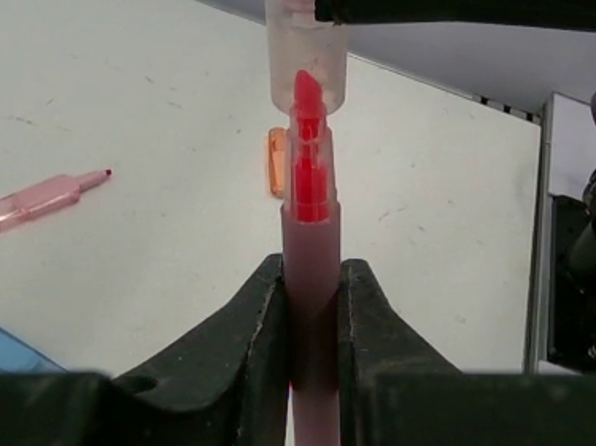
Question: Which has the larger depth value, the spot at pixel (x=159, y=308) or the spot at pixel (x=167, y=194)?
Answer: the spot at pixel (x=167, y=194)

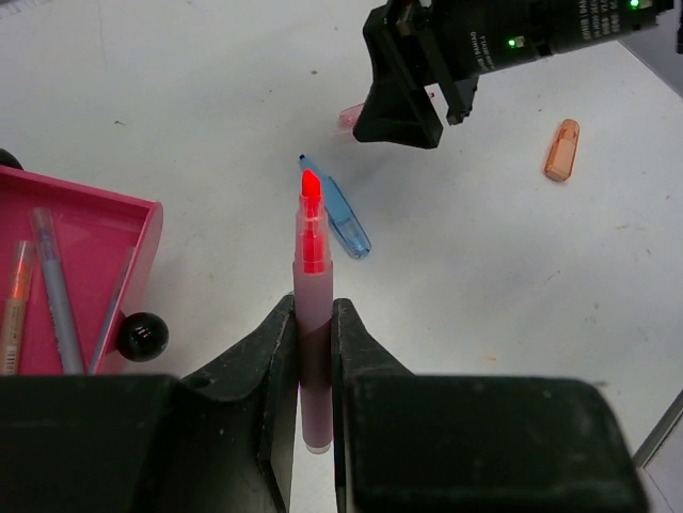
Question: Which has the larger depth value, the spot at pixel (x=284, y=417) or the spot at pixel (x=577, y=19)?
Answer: the spot at pixel (x=577, y=19)

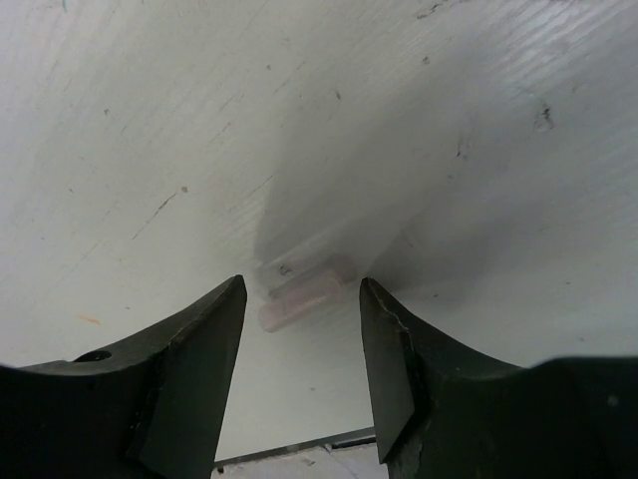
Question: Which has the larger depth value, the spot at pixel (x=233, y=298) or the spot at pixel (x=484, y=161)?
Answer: the spot at pixel (x=233, y=298)

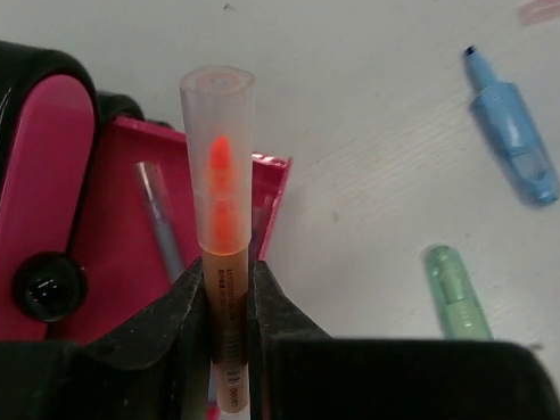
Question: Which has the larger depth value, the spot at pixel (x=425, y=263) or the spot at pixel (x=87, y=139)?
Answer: the spot at pixel (x=425, y=263)

